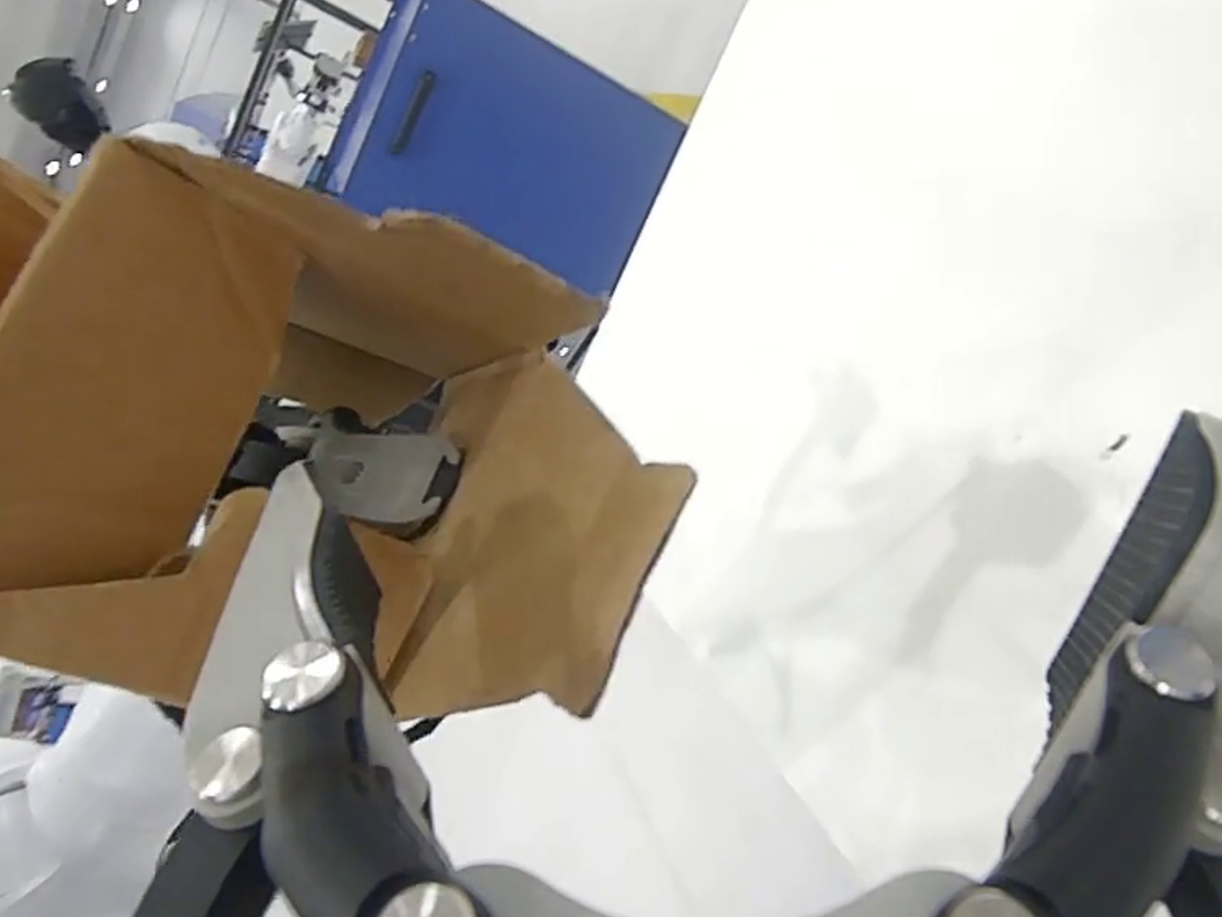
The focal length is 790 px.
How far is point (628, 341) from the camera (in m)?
0.62
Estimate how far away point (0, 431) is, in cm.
11.8
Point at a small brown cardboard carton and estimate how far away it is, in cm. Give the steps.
Pixel: (180, 289)
Opposite edges: (17, 658), (188, 152)
Span in pixels = √((188 − 17)² + (658 − 152)²) = 534 px
Actual span ≈ 8.8 cm
Distance = focal length × actual span / span in pixels = 790 × 8.8 / 534 = 13.0 cm
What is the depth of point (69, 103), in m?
2.06
